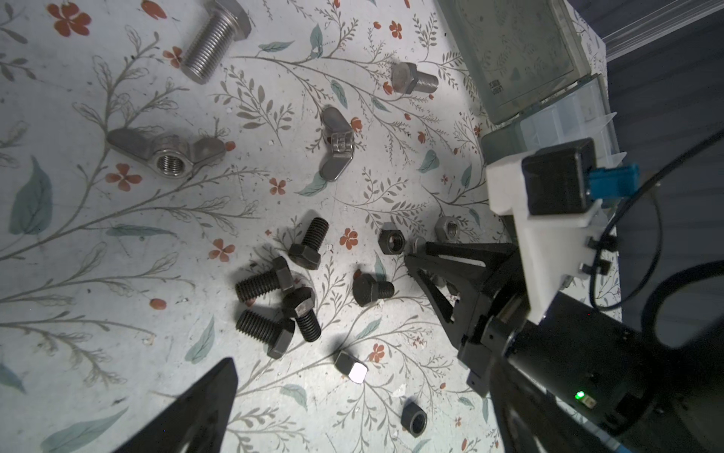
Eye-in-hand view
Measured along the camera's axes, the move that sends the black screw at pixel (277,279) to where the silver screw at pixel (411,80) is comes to 98 millimeters right, 154 millimeters up and 66 millimeters forward.
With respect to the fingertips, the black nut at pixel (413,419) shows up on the right side of the frame.
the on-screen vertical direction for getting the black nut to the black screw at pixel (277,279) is up
